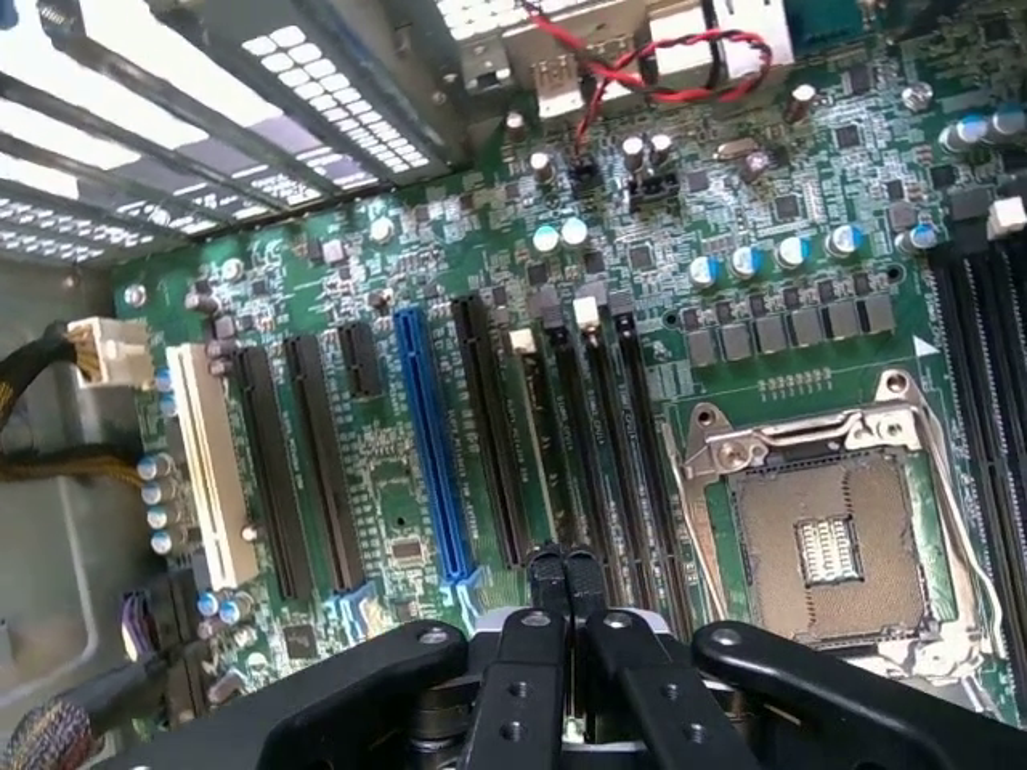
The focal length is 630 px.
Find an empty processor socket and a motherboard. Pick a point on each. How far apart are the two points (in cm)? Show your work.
Empty processor socket: at (827, 554), depth: about 19.2 cm
Motherboard: at (755, 241), depth: about 19.4 cm
Offset across the image: about 9.9 cm
Depth offset = 19.4 - 19.2 = 0.2 cm
Straight-line distance = sqrt(offset across the image^2 + depth offset^2) = sqrt(9.9^2 + 0.2^2) = 9.9 cm
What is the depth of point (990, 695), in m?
0.18
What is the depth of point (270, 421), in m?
0.22
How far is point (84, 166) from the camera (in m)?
0.16
